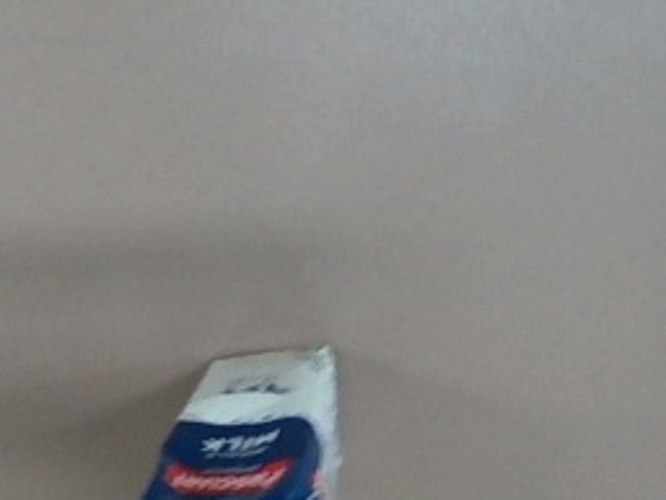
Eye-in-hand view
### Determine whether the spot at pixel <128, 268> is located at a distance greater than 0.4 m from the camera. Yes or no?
yes

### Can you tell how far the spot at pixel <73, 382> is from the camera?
The spot at pixel <73, 382> sits 0.596 m from the camera.

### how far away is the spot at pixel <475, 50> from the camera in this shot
The spot at pixel <475, 50> has a depth from the camera of 0.567 m.

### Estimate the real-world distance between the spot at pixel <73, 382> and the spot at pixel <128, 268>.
The spot at pixel <73, 382> and the spot at pixel <128, 268> sit about 0.079 m from each other.

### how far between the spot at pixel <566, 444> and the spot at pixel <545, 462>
The distance of the spot at pixel <566, 444> from the spot at pixel <545, 462> is about 0.016 m.

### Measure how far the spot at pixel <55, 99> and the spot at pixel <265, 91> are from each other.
The Euclidean distance from the spot at pixel <55, 99> to the spot at pixel <265, 91> measures 0.121 m.

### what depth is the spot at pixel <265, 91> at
The z-distance from the camera to the spot at pixel <265, 91> is 0.570 m.

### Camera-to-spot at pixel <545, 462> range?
The image puts the spot at pixel <545, 462> at a depth of 0.605 m.

